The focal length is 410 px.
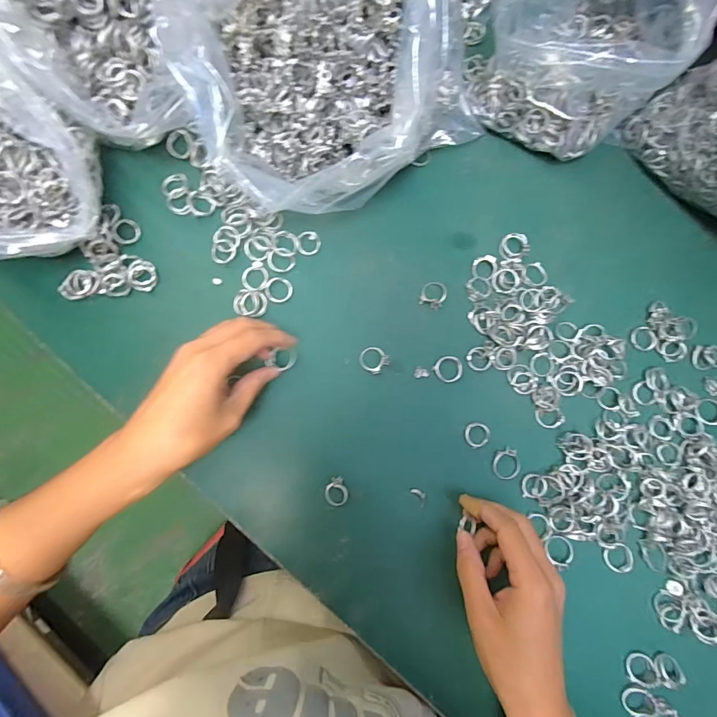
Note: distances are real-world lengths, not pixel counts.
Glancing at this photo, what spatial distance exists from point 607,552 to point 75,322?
481mm

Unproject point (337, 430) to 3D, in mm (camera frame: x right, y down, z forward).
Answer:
(-17, 61, 346)

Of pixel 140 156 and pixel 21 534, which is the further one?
pixel 140 156

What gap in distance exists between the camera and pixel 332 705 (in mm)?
219

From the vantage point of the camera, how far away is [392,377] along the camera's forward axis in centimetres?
35.1

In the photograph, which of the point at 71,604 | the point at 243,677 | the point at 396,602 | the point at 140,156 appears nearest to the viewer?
the point at 243,677

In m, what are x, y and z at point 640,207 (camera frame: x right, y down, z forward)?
(0.269, -0.144, 0.391)

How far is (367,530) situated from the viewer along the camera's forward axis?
13.07 inches

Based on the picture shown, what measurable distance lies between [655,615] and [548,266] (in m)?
0.304

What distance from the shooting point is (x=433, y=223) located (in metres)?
0.375

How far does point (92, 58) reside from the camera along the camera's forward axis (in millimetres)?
314

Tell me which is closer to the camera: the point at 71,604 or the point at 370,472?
the point at 370,472

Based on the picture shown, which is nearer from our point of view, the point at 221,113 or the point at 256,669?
the point at 256,669

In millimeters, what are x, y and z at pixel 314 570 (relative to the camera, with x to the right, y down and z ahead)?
(-35, 168, 325)

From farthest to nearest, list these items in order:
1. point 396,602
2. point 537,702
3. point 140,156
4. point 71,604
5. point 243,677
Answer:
point 71,604 > point 140,156 > point 396,602 > point 537,702 > point 243,677

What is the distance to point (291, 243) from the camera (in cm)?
36.0

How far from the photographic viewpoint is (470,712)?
31.3cm

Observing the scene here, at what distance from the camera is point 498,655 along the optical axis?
10.07 inches

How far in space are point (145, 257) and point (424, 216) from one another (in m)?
0.248

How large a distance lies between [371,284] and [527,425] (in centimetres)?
18.2

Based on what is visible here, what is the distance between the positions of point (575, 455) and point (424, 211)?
0.819ft

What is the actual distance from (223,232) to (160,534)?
97.1 cm

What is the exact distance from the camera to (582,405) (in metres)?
0.358
